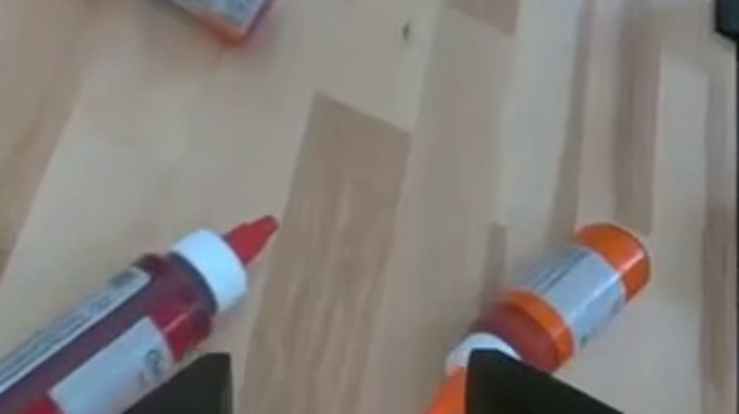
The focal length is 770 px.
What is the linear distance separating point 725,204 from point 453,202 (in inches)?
6.50

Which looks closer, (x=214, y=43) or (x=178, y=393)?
(x=178, y=393)

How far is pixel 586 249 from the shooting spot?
32.1 centimetres

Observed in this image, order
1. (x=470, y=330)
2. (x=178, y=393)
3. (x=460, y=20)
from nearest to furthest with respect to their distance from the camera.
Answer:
(x=178, y=393) → (x=470, y=330) → (x=460, y=20)

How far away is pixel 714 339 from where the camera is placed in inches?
14.82

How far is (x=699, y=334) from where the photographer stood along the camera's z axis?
1.226 ft

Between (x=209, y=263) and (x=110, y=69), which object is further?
(x=110, y=69)

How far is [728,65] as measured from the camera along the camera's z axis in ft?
1.494

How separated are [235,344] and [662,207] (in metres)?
0.231

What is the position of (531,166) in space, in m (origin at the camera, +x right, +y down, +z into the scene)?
(0.073, -0.018, 0.363)

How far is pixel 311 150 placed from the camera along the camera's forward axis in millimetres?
313

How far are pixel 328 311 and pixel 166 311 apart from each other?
7.8 cm

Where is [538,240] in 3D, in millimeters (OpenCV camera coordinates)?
(74, 15, 350)

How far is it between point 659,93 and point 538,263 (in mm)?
136

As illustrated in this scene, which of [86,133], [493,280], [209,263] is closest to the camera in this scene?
[209,263]

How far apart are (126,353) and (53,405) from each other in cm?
2.6

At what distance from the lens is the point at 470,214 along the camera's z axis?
338mm

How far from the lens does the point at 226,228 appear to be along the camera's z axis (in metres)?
0.285

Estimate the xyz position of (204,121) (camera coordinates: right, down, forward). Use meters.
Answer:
(-0.065, -0.033, 0.296)

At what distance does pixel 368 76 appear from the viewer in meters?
0.339

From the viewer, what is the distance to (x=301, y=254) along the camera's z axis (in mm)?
295

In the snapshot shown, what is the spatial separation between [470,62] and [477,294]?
0.112 metres

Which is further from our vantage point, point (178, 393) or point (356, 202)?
point (356, 202)
